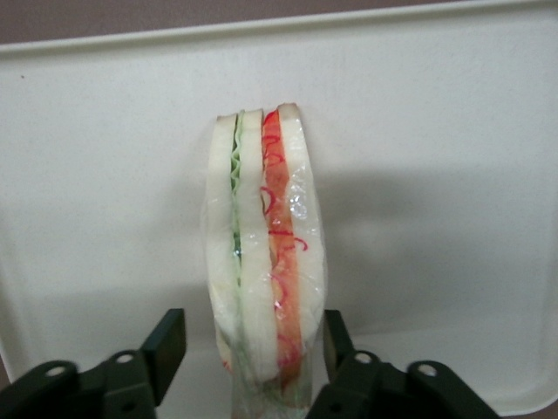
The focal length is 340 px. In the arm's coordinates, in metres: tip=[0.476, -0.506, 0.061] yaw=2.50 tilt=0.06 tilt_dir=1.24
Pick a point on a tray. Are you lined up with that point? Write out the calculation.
Tray: at (452, 157)
Spot straight below the gripper: (256, 322)
Error right in the image ≈ 0.117 m
Error up in the image ≈ 0.075 m
Image right, in the arm's axes = (cos(yaw), sin(yaw)) = (cos(2.50), sin(2.50)) = (-0.801, 0.598)
Image up, in the arm's axes = (-sin(yaw), cos(yaw)) = (-0.598, -0.801)
Move = error right × image right + error up × image up = 0.117 × (-0.801, 0.598) + 0.075 × (-0.598, -0.801) = (-0.139, 0.010) m
Goal = tip + move = (0.476, -0.506) + (-0.139, 0.010) = (0.337, -0.496) m
Length of the move = √((-0.139)² + 0.010²) = 0.139 m
Lined up (within 0.02 m)? 0.139 ≥ 0.02, so no
